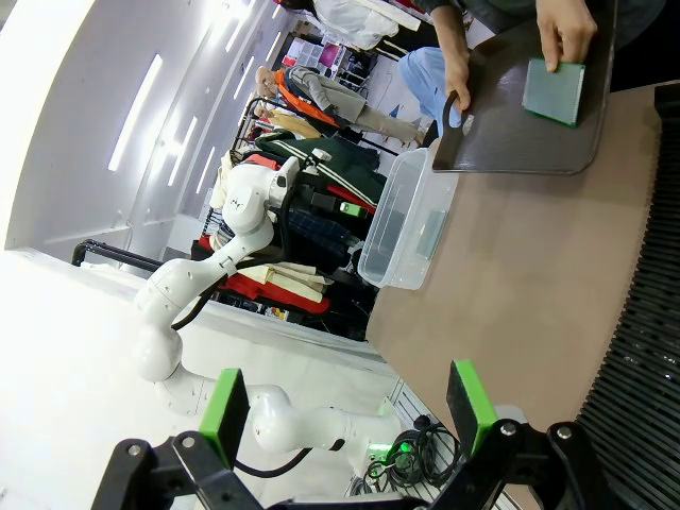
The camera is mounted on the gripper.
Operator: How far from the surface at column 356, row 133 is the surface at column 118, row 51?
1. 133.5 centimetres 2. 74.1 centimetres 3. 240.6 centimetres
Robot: 3
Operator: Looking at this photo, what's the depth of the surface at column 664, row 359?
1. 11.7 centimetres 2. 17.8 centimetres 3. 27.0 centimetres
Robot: 3
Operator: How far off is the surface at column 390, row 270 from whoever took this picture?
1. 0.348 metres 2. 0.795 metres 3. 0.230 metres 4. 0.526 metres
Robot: 2
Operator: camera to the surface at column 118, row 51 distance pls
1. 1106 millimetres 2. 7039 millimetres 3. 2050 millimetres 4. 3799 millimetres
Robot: 3
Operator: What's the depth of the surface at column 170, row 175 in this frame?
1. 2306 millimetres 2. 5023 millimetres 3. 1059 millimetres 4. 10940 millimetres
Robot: 2
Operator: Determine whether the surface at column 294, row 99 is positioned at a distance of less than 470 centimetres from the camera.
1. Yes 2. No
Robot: 1
